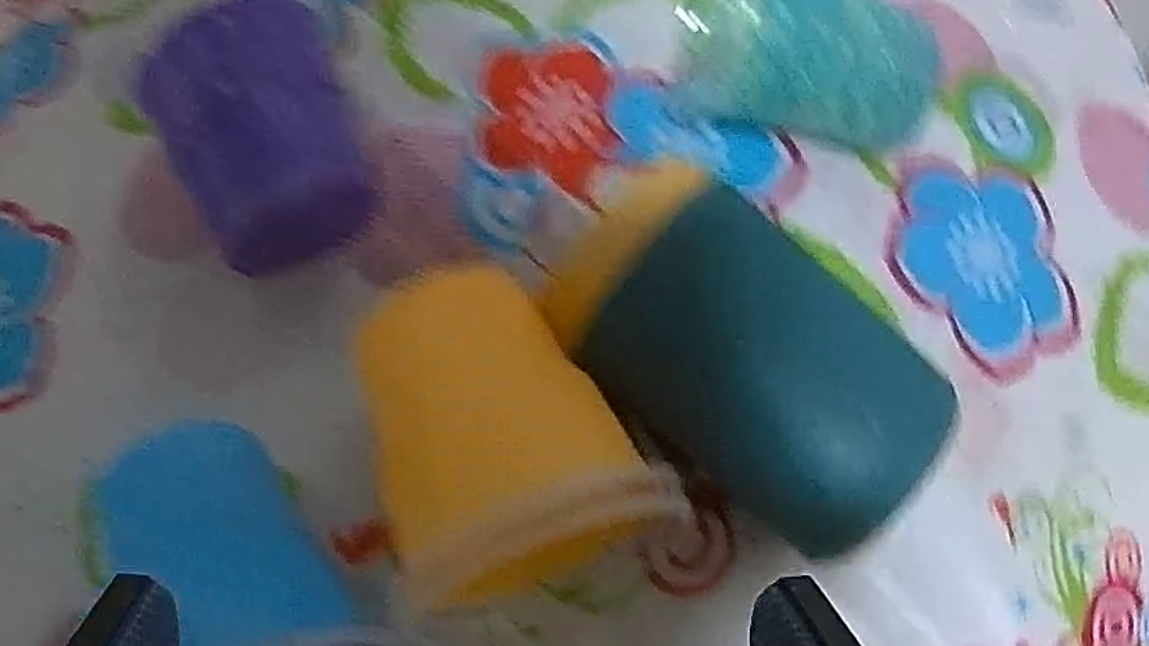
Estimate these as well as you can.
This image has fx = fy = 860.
From the image, the width of the purple cup @ (x=241, y=90) is estimated at 6 cm.
